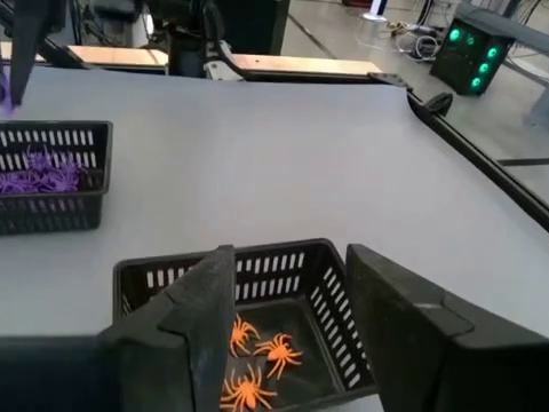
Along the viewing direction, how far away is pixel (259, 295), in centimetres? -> ~28.4 centimetres.
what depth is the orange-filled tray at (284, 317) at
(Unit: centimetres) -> ~28.0 centimetres.
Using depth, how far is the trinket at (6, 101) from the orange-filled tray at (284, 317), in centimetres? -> ~24.3 centimetres.
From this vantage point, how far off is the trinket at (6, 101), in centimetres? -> ~23.2 centimetres.
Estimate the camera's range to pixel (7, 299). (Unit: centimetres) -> ~25.2 centimetres.
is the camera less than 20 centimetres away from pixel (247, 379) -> No.
